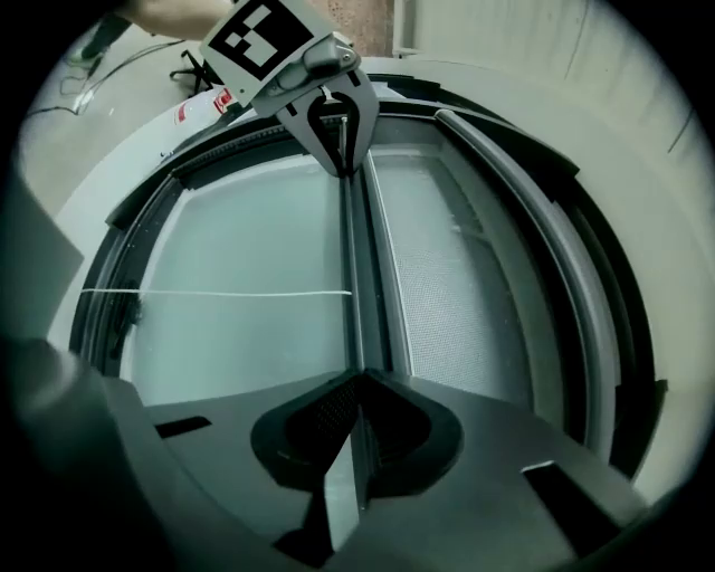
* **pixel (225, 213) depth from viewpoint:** 0.262 metres
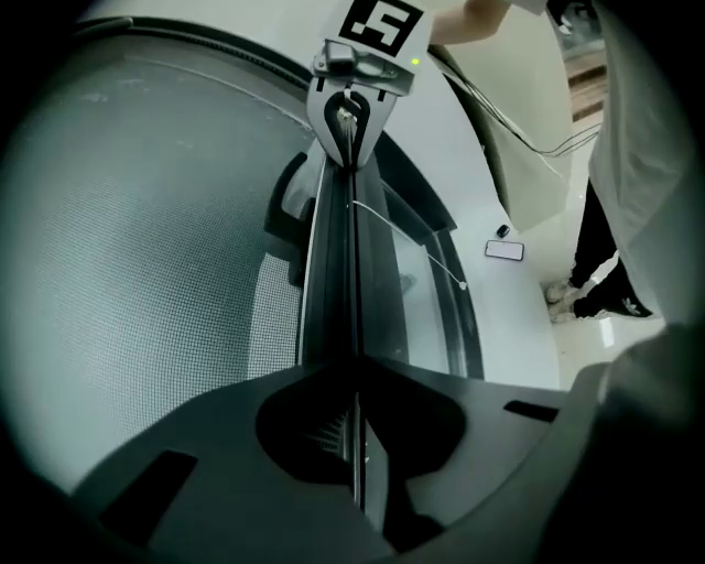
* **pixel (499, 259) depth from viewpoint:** 0.591 metres
